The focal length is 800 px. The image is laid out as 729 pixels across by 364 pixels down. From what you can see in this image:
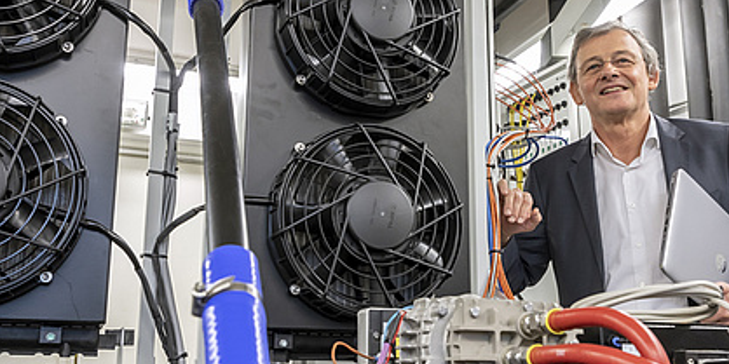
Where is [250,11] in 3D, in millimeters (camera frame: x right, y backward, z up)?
(-211, -1465, 317)

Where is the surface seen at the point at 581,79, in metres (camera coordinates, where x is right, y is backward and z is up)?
(0.57, -2.08, 0.27)

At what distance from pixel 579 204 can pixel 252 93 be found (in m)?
0.89

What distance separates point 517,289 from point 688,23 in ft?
6.28

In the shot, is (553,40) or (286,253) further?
(553,40)

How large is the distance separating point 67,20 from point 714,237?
3.93 feet

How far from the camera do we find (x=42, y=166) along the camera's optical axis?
48.4 inches

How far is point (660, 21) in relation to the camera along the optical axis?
352 centimetres

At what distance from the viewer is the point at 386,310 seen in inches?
45.9

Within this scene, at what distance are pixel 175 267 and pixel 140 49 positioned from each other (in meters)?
1.19

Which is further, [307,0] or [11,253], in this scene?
[307,0]

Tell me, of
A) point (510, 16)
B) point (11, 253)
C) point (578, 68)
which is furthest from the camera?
point (510, 16)

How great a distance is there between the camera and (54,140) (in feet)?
4.14

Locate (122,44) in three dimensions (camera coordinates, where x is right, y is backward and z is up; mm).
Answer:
(-414, -1359, 236)

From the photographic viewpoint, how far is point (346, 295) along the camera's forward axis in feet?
4.50

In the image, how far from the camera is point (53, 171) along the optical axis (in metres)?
1.25

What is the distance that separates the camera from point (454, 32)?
157 centimetres

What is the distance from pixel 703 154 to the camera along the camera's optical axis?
1.86m

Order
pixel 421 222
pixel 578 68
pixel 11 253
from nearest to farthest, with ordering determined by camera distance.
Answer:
pixel 11 253 < pixel 421 222 < pixel 578 68

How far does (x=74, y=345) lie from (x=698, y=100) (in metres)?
2.71

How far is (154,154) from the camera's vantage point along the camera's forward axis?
1.36 m

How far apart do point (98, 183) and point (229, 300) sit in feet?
2.53

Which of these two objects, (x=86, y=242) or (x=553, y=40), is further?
(x=553, y=40)
